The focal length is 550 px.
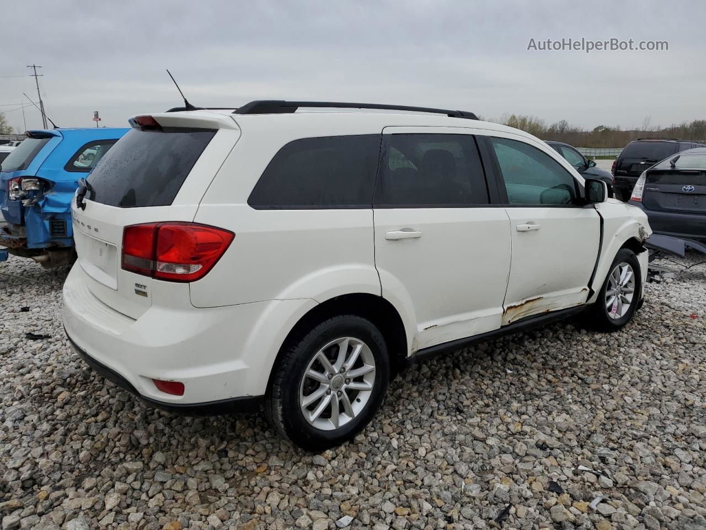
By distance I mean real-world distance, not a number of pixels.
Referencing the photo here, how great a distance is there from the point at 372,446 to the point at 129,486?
127 centimetres

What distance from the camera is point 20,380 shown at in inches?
149

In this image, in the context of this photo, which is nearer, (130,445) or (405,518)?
(405,518)

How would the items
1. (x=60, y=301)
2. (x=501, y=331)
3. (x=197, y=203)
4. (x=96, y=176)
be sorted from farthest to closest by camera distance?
(x=60, y=301)
(x=501, y=331)
(x=96, y=176)
(x=197, y=203)

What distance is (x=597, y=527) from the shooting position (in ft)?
8.14

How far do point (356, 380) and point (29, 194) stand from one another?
15.0ft

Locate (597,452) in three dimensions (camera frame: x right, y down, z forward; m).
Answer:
(1.36, 1.04, 3.04)

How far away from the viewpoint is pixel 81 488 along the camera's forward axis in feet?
8.84

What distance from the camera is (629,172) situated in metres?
13.0

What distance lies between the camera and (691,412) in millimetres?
3506

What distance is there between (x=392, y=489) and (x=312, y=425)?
512 mm

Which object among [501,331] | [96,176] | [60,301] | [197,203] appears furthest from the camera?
[60,301]

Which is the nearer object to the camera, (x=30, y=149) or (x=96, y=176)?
(x=96, y=176)

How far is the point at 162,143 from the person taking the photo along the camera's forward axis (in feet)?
8.88

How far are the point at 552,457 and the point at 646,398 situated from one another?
3.71ft

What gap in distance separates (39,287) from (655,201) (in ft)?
26.0

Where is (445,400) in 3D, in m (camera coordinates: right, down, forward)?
(0.61, 0.89, 3.61)

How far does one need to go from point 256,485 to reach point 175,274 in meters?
1.17

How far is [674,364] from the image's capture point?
4.23 meters

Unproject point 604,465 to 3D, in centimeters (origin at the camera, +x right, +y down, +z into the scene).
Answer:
(135, 107, 294)

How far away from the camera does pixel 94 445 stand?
3037 mm

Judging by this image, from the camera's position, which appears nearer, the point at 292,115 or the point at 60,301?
the point at 292,115

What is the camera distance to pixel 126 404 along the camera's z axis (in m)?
3.43
